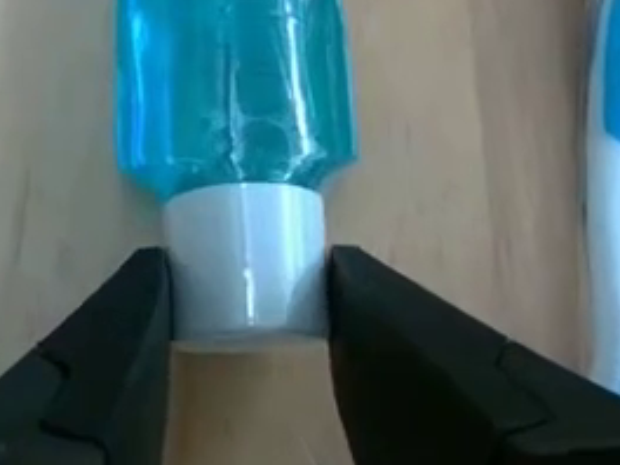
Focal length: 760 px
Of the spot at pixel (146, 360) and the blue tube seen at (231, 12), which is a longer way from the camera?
the blue tube seen at (231, 12)
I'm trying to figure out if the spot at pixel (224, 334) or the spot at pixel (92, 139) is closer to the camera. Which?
the spot at pixel (224, 334)
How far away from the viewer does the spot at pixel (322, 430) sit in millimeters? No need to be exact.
117 mm
